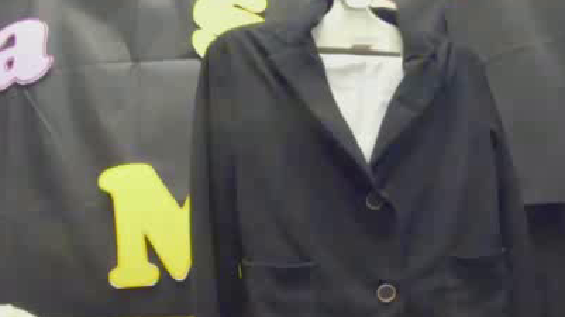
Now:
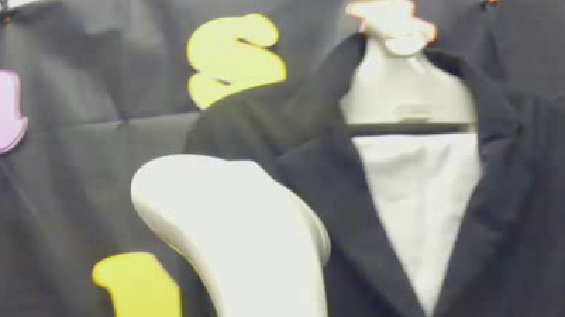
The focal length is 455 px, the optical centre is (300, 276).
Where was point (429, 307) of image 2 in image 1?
[367, 155]
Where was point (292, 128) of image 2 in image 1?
[279, 41]
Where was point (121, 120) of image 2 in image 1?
[133, 62]
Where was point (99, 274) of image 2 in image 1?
[104, 180]
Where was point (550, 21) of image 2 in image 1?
[488, 1]
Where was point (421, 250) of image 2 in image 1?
[361, 120]
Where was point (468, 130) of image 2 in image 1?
[398, 55]
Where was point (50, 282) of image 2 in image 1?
[58, 189]
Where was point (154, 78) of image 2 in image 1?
[163, 31]
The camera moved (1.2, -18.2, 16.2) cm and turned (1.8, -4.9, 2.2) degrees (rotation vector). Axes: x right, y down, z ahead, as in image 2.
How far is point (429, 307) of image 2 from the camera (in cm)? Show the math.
Same point in image 1: (367, 155)
Lens distortion: too large to triangulate
Depth by eye ≈ 37.1 cm
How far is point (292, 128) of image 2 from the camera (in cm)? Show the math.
Same point in image 1: (279, 41)
Lens distortion: too large to triangulate
Depth by eye ≈ 35.5 cm
